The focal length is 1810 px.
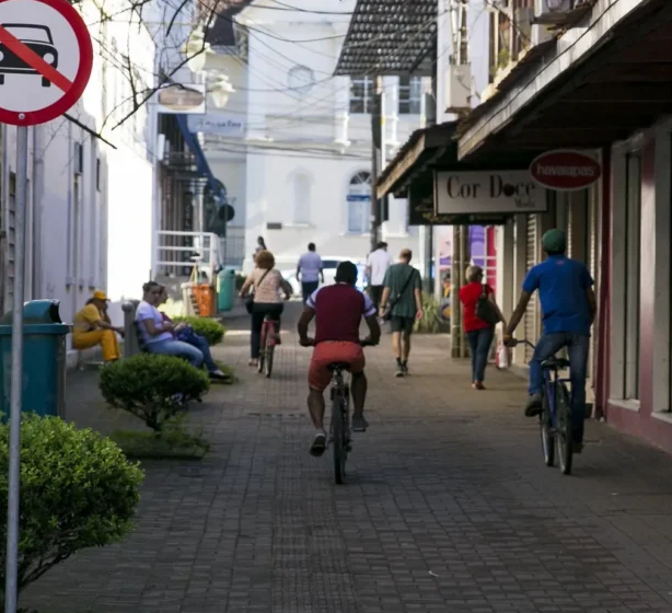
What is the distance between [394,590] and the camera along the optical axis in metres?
8.76

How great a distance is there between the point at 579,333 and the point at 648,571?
16.2ft

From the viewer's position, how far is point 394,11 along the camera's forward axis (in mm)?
30264

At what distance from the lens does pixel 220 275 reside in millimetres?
48136

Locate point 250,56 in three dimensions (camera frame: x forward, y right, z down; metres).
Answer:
(76.37, -3.63, -10.56)

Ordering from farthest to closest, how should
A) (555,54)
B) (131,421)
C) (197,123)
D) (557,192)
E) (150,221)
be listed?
(197,123)
(150,221)
(557,192)
(131,421)
(555,54)

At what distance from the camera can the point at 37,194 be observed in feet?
79.0

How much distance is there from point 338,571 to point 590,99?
6.67 m

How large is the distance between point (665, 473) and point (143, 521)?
180 inches

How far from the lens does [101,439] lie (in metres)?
7.20

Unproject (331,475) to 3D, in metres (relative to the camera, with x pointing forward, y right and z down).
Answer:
(13.56, -0.04, 1.26)

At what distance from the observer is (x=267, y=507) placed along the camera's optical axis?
11787 mm

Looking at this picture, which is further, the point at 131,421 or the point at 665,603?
the point at 131,421

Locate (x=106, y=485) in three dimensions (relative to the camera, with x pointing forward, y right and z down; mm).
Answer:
(6862, -865, 675)

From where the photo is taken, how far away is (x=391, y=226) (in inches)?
2974

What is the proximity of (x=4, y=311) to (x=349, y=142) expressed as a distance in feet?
181

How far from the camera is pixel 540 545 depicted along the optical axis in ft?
33.5

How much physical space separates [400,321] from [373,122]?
22982mm

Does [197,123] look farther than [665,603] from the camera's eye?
Yes

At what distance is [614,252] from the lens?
18434mm

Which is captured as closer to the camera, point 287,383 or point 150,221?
point 287,383

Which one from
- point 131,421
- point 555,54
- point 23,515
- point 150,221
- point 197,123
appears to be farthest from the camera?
point 197,123

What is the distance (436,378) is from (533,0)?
5.94m
